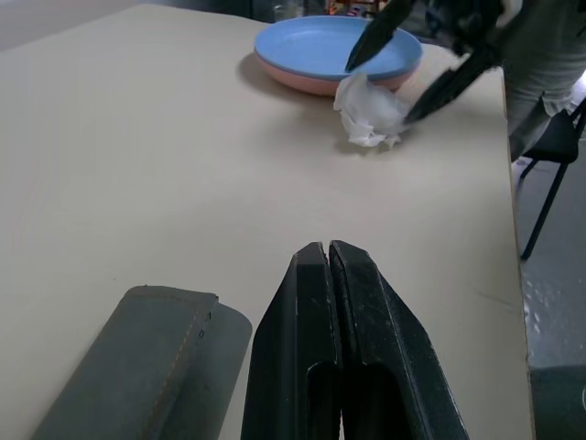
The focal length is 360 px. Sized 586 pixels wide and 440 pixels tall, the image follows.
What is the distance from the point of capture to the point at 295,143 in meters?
0.309

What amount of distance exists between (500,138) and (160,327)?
0.321m

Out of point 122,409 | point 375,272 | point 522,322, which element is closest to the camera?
point 375,272

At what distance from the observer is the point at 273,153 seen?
0.296 m

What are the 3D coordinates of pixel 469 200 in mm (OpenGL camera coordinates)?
(128, 15, -262)

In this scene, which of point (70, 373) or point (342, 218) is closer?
point (70, 373)

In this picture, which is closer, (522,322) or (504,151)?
(522,322)

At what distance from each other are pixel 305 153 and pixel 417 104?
9.7 cm

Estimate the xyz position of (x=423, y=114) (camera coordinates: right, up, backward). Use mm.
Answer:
(103, 84, -283)

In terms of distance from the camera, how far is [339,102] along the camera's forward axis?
30.7 centimetres

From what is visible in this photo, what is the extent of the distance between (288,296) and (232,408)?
0.105 metres

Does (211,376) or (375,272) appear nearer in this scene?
(375,272)

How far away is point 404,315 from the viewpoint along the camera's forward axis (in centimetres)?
6.7

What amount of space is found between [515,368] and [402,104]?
22.6 cm

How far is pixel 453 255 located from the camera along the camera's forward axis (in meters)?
0.224

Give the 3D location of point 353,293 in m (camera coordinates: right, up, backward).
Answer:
(0.011, -0.014, -0.068)

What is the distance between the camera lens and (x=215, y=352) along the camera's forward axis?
0.159 metres

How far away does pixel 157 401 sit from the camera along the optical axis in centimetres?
13.2

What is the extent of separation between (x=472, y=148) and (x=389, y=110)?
79 millimetres

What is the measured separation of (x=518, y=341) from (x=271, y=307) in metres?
0.168

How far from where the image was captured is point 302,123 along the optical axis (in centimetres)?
33.3

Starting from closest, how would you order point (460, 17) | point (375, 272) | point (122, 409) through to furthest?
point (375, 272) < point (122, 409) < point (460, 17)

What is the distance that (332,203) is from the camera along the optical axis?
25.3 cm
